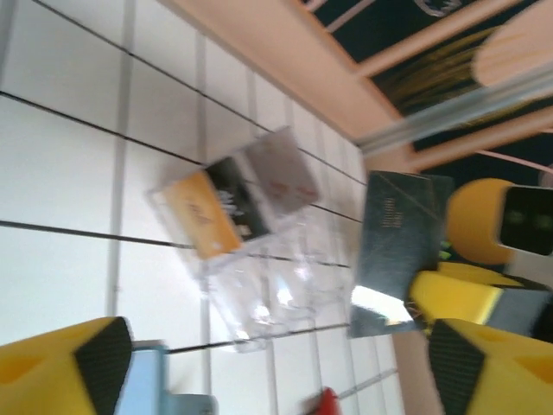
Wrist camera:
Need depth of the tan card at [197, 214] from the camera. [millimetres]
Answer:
Estimated at 340 millimetres.
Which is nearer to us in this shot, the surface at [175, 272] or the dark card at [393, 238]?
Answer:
Closer: the dark card at [393, 238]
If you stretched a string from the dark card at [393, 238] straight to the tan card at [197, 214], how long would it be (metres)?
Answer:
roughly 0.217 metres
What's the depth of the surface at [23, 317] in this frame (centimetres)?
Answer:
23.1 centimetres, roughly.
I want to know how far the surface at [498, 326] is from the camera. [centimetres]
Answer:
Roughly 17.0 centimetres from the viewpoint.
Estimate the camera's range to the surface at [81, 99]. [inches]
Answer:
It's about 11.9 inches away.
